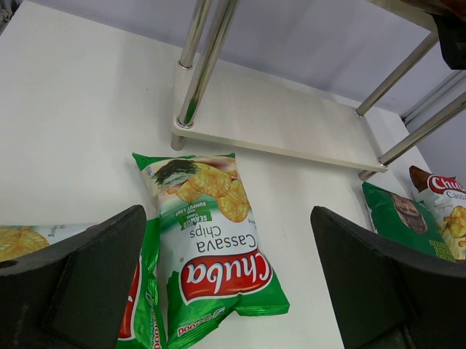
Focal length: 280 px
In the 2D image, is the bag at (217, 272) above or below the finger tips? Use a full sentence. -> In the 2D image, the bag at (217, 272) is below the finger tips.
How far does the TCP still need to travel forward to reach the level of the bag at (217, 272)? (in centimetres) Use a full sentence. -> The axial distance from the jaws to the bag at (217, 272) is 5.4 centimetres.
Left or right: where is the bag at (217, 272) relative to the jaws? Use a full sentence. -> Aligning the TCP with the bag at (217, 272) requires a shift to the left.
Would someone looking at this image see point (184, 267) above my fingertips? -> No.
